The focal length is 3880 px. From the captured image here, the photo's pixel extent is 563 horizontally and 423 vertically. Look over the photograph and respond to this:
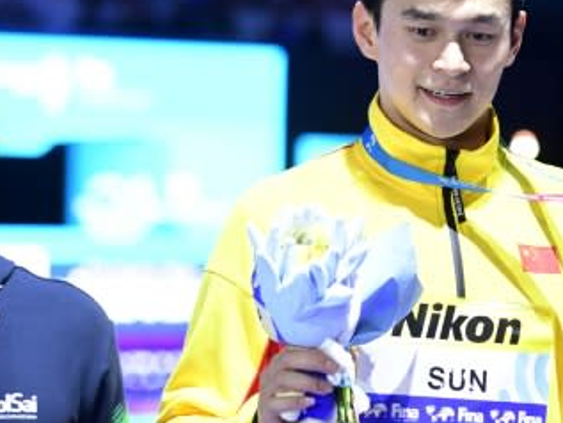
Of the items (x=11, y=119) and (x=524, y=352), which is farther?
(x=11, y=119)

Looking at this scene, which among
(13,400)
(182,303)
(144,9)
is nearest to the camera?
(13,400)

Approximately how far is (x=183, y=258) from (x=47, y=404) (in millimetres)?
9040

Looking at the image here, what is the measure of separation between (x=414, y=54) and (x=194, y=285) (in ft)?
26.3

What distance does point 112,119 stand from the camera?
1429cm

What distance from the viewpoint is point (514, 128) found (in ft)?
87.7

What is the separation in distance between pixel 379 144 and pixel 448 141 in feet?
0.35

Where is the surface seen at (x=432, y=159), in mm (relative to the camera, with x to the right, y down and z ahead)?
(222, -77, 5687)

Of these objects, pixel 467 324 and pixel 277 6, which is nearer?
pixel 467 324

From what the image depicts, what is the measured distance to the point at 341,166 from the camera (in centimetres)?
585

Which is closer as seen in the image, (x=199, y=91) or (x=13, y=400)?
(x=13, y=400)

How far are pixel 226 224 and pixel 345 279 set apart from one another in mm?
822

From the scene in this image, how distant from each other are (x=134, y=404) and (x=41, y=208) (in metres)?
1.55

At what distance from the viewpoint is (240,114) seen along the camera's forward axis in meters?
14.6

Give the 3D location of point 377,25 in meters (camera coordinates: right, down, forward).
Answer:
(0.14, -0.28, 5.76)

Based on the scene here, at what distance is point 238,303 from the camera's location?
551 cm

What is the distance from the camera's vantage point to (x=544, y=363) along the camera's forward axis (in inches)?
219

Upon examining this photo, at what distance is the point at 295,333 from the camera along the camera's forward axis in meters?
4.86

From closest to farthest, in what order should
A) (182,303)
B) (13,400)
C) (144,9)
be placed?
(13,400), (182,303), (144,9)

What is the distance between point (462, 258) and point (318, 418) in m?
0.68

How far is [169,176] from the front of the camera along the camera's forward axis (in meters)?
14.6

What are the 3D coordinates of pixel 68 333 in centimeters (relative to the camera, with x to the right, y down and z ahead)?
(-30, 17, 548)

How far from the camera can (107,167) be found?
14286 millimetres
